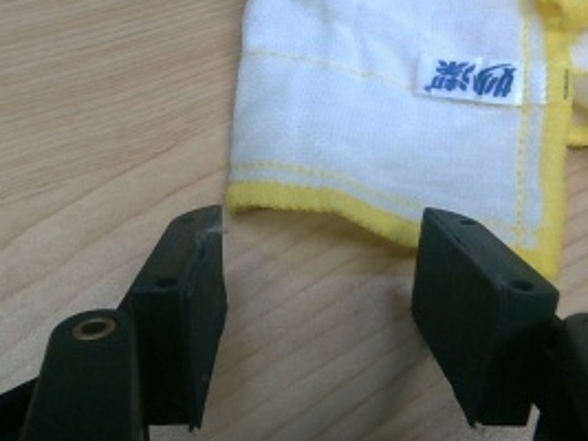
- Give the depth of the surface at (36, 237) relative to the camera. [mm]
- 114 millimetres
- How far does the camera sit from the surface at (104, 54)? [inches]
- 5.8 inches
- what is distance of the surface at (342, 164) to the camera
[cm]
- 11.8 centimetres
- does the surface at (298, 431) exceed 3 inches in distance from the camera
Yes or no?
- Yes
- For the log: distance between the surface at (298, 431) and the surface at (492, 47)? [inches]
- 4.4 inches
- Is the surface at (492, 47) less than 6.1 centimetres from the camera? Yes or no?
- No
